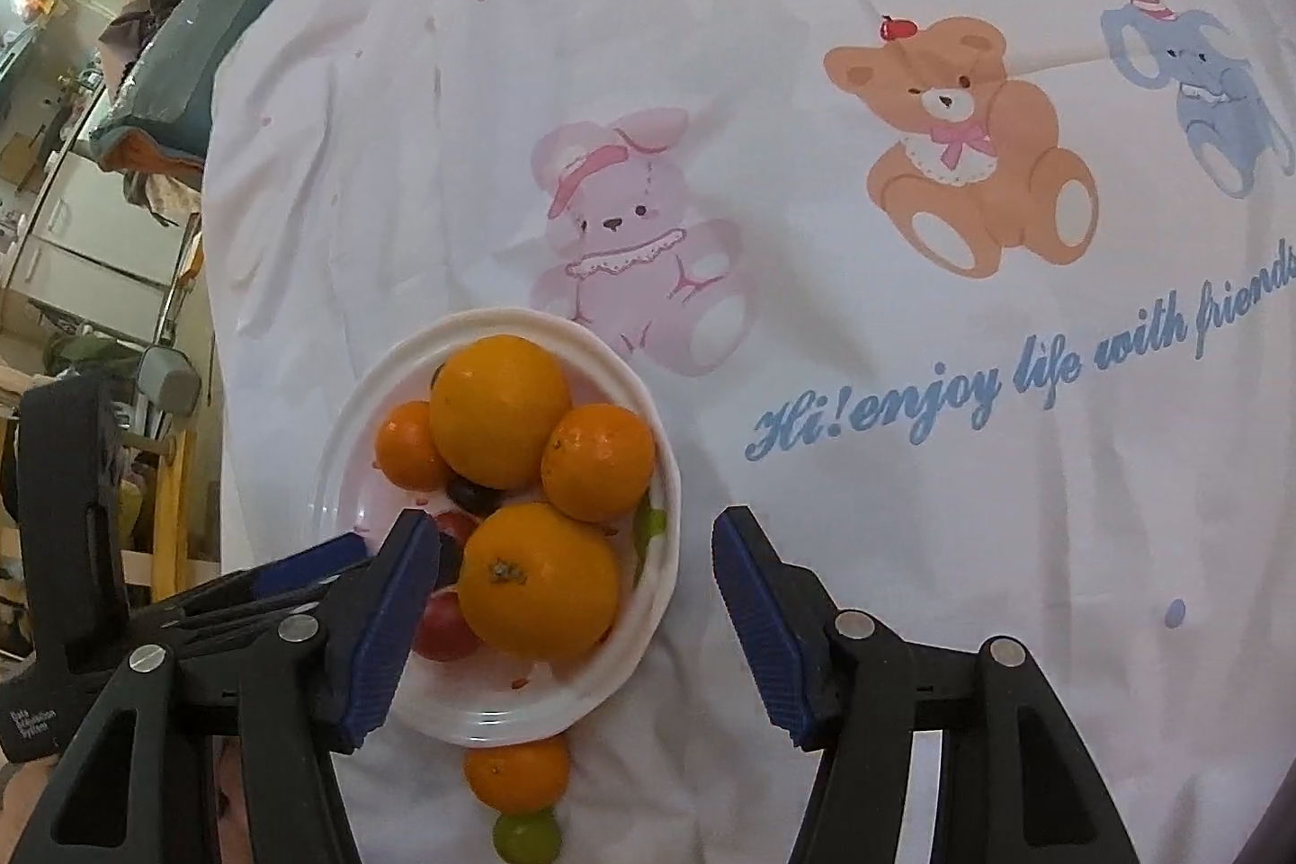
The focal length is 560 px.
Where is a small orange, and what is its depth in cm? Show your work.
Location: (598, 463)
Opposite edges: (577, 518), (619, 406)
Apparent size = sqrt((619 - 577)^2 + (518 - 406)^2) = 120 px
Actual size: about 4.3 cm
Depth = focal length * actual size / apparent size = 560 * 4.3 / 120 = 20.1 cm
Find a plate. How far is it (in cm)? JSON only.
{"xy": [488, 699], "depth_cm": 20.8}
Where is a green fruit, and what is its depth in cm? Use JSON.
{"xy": [529, 841], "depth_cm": 17.3}
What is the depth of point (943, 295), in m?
0.16
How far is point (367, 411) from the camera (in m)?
0.28
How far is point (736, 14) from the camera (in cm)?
24.0
